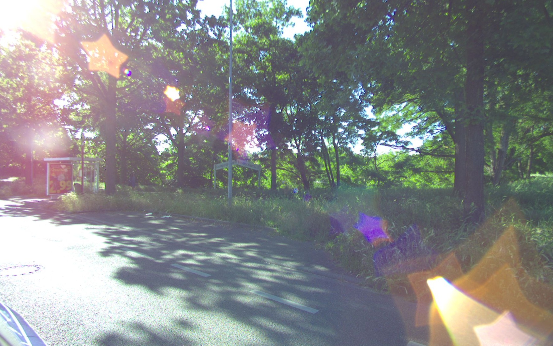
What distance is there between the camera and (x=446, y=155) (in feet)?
69.8

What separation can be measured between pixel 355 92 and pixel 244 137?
1263 cm

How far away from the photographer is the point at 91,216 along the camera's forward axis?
1151cm

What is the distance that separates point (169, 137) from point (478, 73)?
91.7 ft

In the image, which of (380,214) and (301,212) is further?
(301,212)

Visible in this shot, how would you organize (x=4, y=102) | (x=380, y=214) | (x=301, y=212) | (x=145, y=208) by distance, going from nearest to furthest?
(x=380, y=214) < (x=301, y=212) < (x=145, y=208) < (x=4, y=102)

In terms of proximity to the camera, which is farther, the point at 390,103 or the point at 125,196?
the point at 125,196

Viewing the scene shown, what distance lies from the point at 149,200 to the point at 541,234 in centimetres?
1236

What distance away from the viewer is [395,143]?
22.2 metres

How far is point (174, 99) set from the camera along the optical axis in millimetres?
15747

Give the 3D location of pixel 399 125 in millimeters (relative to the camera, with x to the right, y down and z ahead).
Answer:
(12349, -4663, 31809)

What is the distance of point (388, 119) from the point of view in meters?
25.5

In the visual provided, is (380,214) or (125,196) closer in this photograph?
(380,214)

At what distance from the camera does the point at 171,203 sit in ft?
40.4

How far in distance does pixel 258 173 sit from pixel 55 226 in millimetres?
19000

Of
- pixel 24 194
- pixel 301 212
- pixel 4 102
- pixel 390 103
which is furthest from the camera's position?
pixel 4 102

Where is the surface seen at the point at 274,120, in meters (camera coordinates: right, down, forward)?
(-0.10, -2.42, 14.78)

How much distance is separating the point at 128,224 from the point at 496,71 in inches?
390

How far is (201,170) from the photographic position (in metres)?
26.9

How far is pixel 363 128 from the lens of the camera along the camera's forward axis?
22.7m

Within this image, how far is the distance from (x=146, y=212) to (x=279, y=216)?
235 inches

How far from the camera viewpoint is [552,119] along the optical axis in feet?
79.1

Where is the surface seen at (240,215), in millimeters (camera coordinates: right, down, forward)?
(-1070, 1214, 9309)
